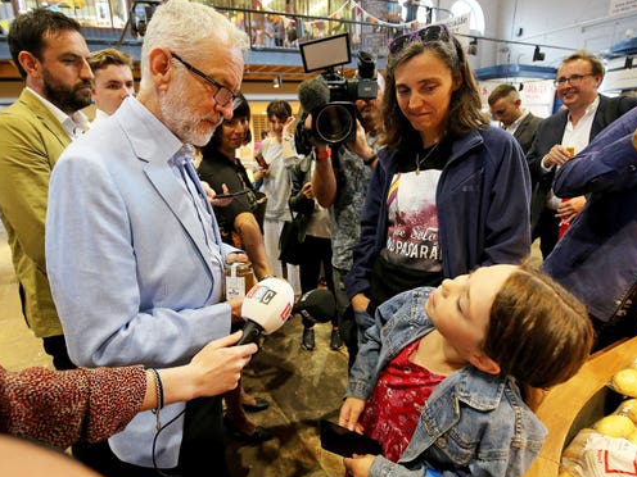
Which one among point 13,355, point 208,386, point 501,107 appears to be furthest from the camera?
point 501,107

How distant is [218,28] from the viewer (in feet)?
3.23

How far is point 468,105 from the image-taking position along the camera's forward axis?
1.40 m

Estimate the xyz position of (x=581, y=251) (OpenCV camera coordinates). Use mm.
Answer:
(985, 55, 1503)

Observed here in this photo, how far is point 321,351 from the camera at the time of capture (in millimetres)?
3010

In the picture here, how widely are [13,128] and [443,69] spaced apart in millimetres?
1613

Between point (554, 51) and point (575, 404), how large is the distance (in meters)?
17.7

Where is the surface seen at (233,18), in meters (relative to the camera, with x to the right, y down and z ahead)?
(-2.27, -5.75, 9.73)

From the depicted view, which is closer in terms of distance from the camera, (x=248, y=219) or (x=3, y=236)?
(x=248, y=219)

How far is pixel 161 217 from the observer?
0.91 meters

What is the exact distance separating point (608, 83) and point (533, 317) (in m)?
15.6

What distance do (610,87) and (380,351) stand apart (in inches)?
608

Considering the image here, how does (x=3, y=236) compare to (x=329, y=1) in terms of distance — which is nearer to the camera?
(x=3, y=236)

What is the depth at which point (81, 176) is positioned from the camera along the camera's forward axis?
0.79m

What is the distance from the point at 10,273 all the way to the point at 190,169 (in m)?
5.68

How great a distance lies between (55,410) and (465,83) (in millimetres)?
1544

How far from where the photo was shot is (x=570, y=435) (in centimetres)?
112

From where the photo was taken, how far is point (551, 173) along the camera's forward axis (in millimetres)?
3098

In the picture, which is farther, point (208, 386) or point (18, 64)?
point (18, 64)

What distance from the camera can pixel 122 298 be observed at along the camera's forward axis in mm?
808

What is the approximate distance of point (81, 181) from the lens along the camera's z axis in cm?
79

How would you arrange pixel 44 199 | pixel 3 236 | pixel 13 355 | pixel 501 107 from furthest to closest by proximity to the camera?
1. pixel 3 236
2. pixel 501 107
3. pixel 13 355
4. pixel 44 199

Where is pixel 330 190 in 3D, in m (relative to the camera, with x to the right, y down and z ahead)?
(0.06, -0.27, 2.09)
